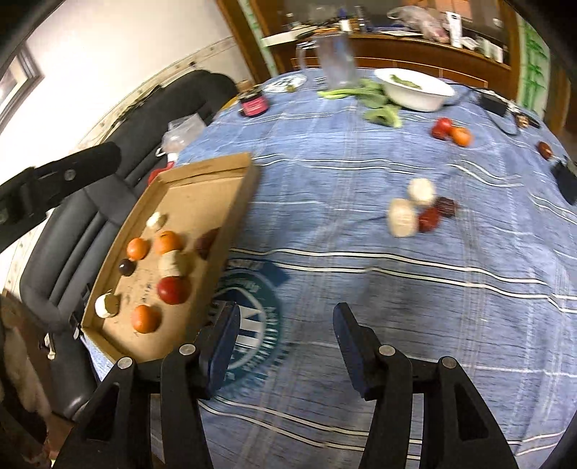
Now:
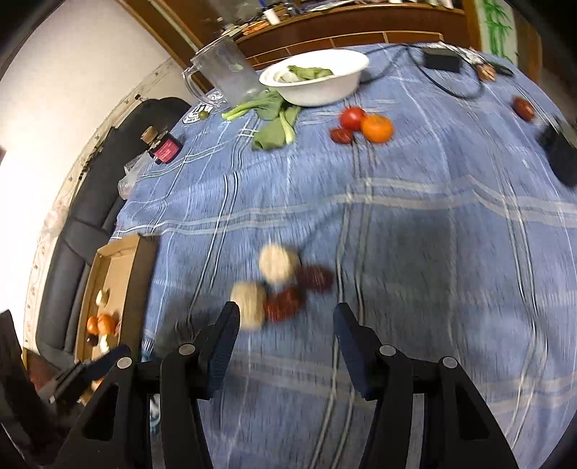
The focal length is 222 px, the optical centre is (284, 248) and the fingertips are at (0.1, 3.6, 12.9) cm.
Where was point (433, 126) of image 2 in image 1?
[494, 144]
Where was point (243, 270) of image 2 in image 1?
[384, 197]
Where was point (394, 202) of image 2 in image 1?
[480, 178]
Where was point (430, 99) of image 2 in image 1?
[489, 128]
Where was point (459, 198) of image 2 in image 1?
[514, 186]
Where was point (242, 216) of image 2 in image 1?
[375, 162]
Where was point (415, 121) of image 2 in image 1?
[482, 139]
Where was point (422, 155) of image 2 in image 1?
[490, 158]
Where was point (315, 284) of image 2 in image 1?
[444, 211]
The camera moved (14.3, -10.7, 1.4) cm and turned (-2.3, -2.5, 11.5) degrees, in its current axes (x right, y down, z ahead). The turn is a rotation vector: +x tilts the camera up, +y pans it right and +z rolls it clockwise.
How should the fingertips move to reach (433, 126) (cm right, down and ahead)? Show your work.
Match in image 1: (494, 144)
Lens distortion: too large to triangulate
Estimated depth ~ 15.0 cm
Right of the camera ~ 14.0 cm
Down from the camera ~ -11.6 cm
From the fingertips = (right, down, depth) - fingertips = (14.0, -11.6, 15.0) - (0.1, 3.6, 12.9) = (13.9, -15.2, 2.1) cm
If I closed now, would that point be between the fingertips? no
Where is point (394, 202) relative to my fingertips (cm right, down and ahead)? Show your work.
Match in image 1: (480, 178)
Lens distortion: too large to triangulate
Estimated depth ~ 15.9 cm
Right of the camera ~ 8.7 cm
Down from the camera ~ -3.7 cm
From the fingertips = (right, down, depth) - fingertips = (8.7, -3.7, 15.9) - (0.1, 3.6, 12.9) = (8.6, -7.3, 3.0) cm
If I closed now, would that point be between the fingertips? no
